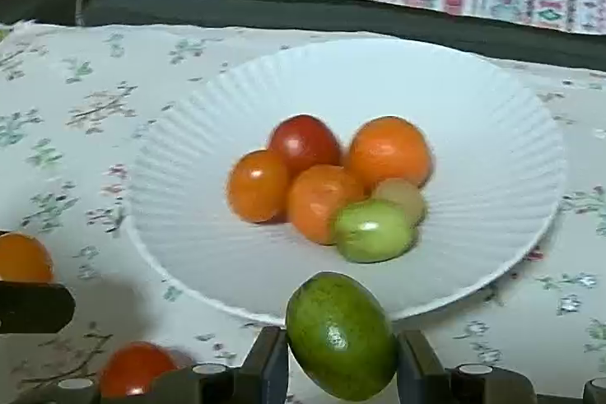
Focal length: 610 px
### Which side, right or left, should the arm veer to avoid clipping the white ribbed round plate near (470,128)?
Left

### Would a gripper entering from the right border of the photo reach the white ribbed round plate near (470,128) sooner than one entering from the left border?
Yes

